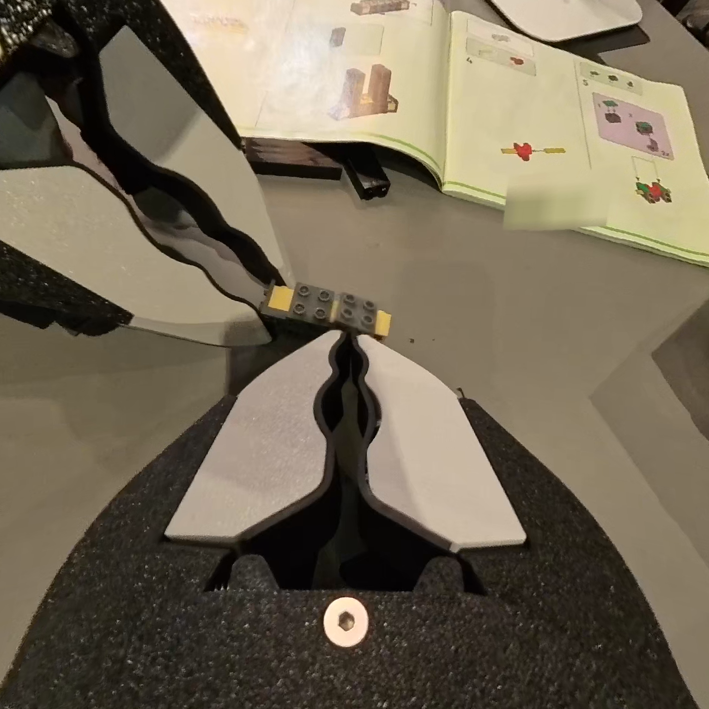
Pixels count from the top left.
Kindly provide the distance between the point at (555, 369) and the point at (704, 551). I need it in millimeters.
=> Straight line: 101 mm.
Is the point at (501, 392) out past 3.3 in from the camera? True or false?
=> true
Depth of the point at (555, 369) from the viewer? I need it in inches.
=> Around 7.3 in.
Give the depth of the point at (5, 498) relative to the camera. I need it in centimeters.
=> The point at (5, 498) sits about 11.8 cm away.
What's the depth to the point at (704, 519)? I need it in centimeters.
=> It's about 17.2 cm away.
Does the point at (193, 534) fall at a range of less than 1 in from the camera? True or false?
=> false
